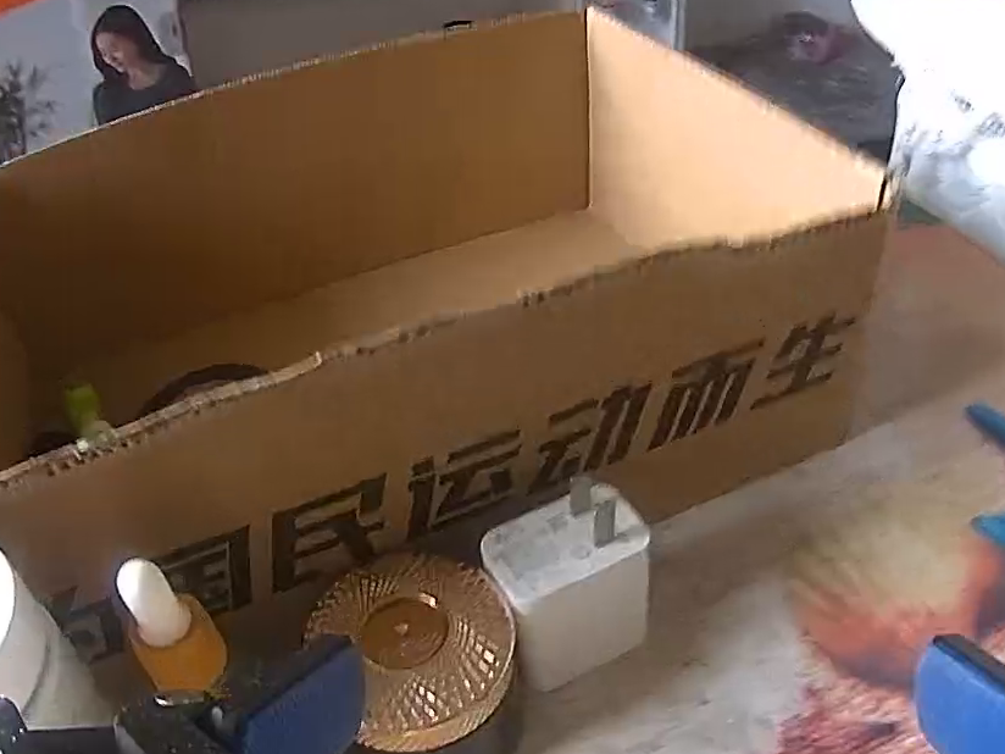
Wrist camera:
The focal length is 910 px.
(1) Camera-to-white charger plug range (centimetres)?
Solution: 24.0
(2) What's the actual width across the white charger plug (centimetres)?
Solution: 4.1
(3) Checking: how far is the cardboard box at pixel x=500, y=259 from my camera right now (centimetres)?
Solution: 43.9
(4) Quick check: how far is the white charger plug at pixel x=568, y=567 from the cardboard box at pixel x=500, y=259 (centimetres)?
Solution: 23.8
